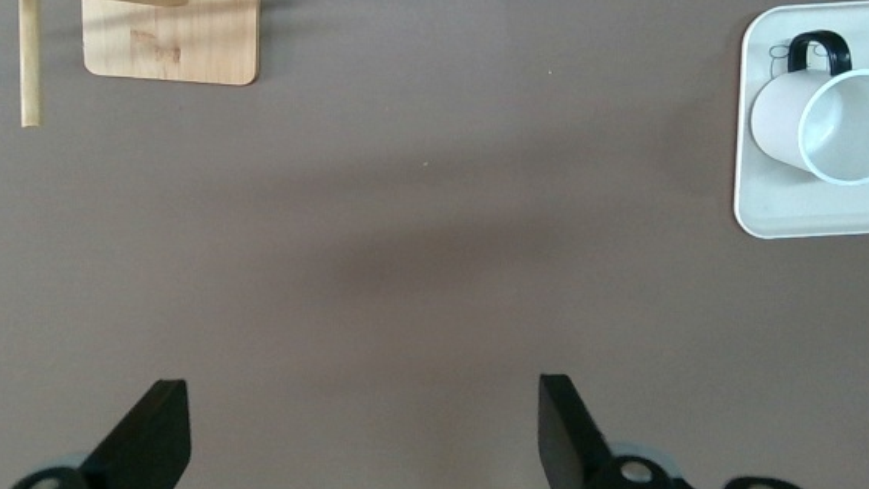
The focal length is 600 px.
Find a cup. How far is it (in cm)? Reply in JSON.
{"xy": [820, 121], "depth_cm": 54.7}
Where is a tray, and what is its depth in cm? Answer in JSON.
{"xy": [779, 201], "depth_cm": 56.6}
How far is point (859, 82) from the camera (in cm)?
48.5
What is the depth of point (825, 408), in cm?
61.1
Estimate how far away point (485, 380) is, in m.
0.61
